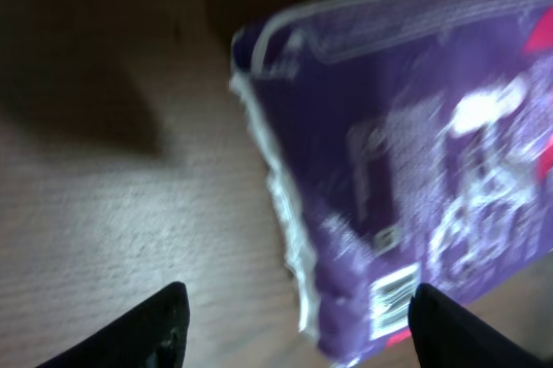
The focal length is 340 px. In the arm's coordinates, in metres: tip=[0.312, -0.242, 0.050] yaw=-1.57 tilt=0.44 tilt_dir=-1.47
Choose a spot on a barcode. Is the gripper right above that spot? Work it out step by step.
Barcode: pixel (394, 287)
Where the gripper would land: (237, 211)
Gap right in the picture ≈ 0.039 m
Gap up in the picture ≈ -0.010 m
Picture right, in the arm's axes = (cos(yaw), sin(yaw)) = (cos(-1.57), sin(-1.57)) = (0.001, -1.000)
Picture up, in the arm's axes = (-sin(yaw), cos(yaw)) = (1.000, 0.001)
Move = gap right × picture right + gap up × picture up = 0.039 × (0.001, -1.000) + (-0.010) × (1.000, 0.001) = (-0.010, -0.039) m
New position = tip + move = (0.312, -0.242) + (-0.010, -0.039) = (0.302, -0.281) m
Distance to move = √((-0.010)² + (-0.039)²) = 0.040 m
Lined up (within 0.02 m)? 0.040 ≥ 0.02, so no
